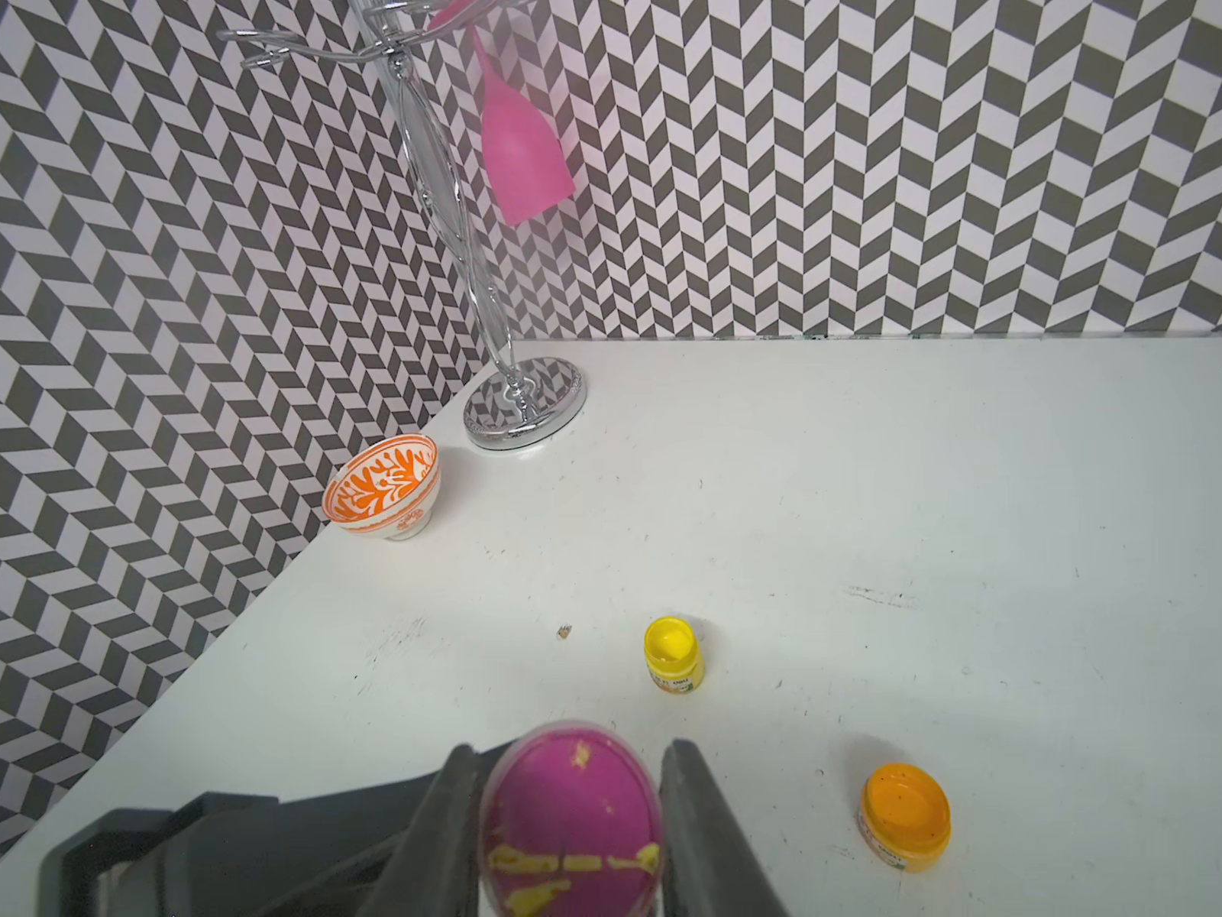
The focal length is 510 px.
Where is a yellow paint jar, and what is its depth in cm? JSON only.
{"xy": [673, 653], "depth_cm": 30.2}
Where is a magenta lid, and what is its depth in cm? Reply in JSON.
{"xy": [568, 824], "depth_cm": 9.8}
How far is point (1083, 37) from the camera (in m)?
0.333
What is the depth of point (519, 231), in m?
0.649
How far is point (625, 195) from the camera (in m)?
0.551
